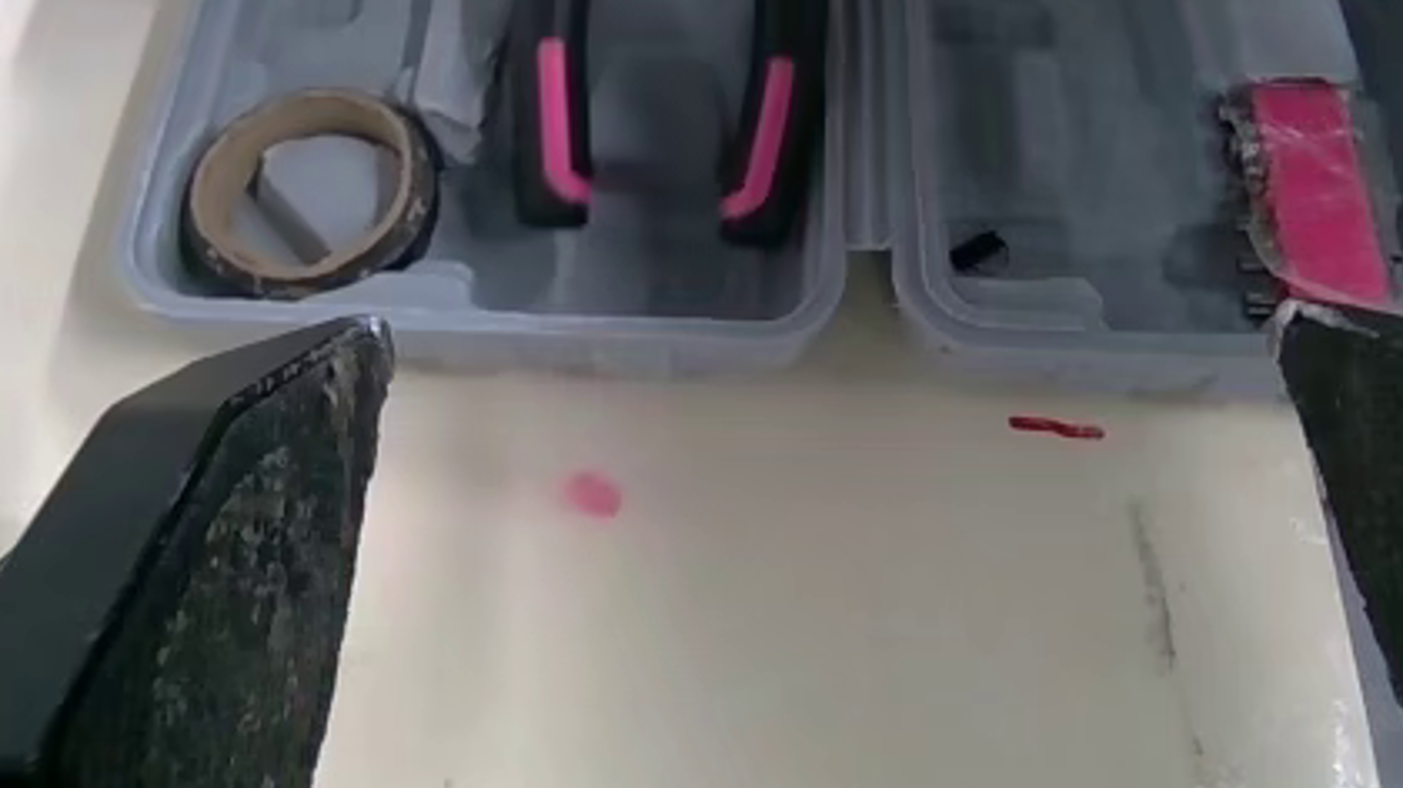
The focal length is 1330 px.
Would the black tape roll appear on the right or left if this photo were shown unmirrored?
a: right b: left
b
Which side of centre, left or right, is the only one the black tape roll is absent from?
a: right b: left
a
